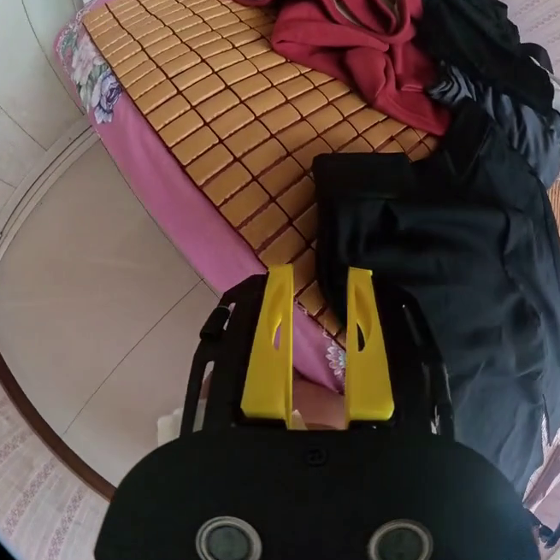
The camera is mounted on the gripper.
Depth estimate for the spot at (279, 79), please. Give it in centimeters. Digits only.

20.8

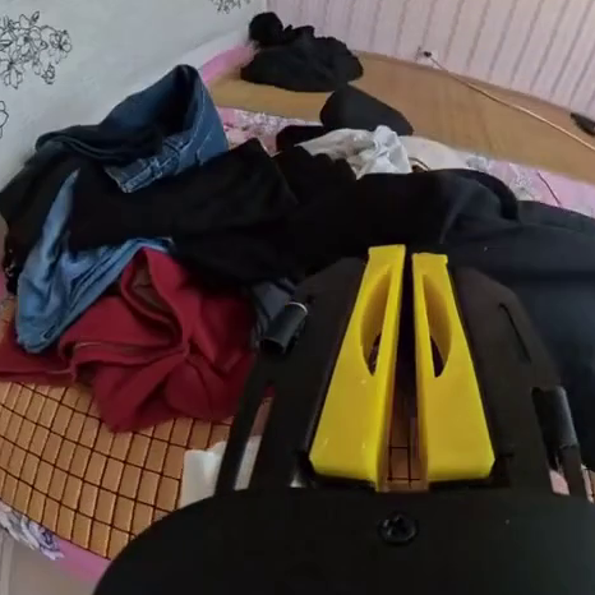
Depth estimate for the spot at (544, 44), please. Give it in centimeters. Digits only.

121.8

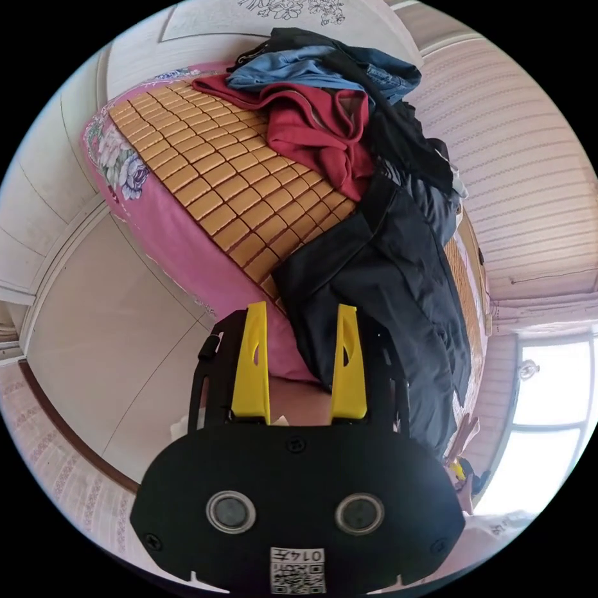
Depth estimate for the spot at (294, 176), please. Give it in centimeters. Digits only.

24.1

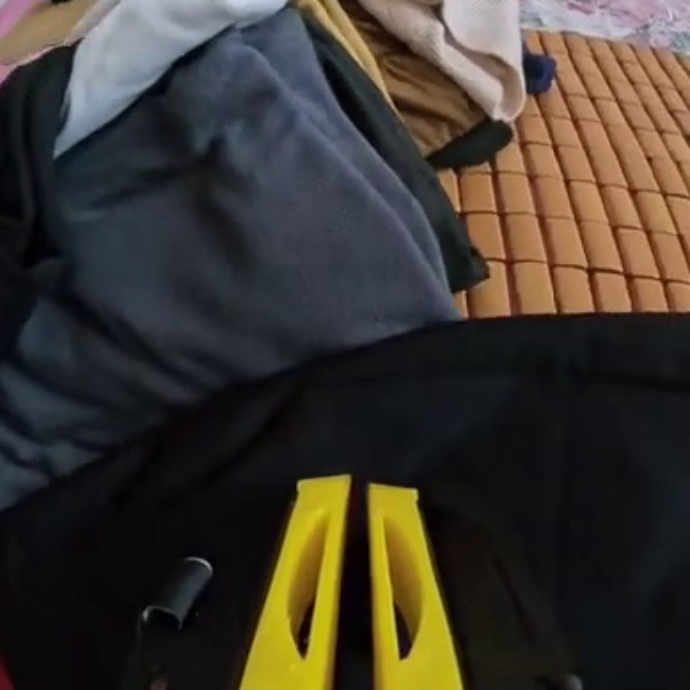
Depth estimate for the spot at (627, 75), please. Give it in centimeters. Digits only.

42.6

